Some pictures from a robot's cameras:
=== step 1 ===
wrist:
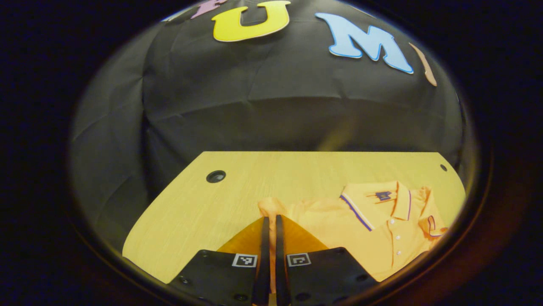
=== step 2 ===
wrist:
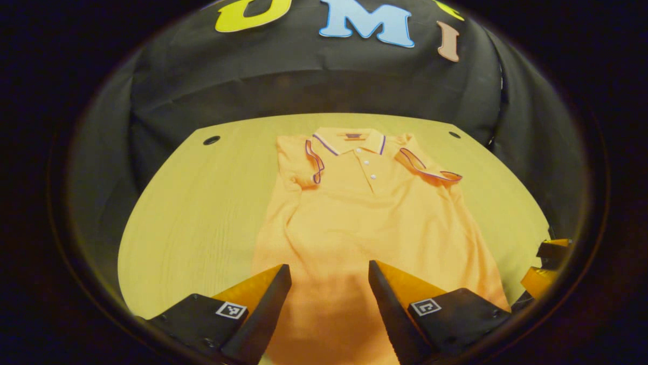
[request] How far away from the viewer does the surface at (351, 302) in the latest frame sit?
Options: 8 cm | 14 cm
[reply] 14 cm
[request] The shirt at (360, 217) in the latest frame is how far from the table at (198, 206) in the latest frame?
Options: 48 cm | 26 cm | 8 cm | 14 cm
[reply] 26 cm
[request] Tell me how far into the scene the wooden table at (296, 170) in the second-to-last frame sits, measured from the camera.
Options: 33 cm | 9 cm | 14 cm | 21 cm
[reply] 33 cm
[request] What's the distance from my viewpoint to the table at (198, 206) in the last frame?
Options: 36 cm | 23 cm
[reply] 23 cm
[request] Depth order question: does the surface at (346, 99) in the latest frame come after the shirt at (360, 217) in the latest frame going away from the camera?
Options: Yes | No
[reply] Yes
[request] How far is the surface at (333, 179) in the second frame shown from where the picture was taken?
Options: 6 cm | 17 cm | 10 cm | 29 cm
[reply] 29 cm
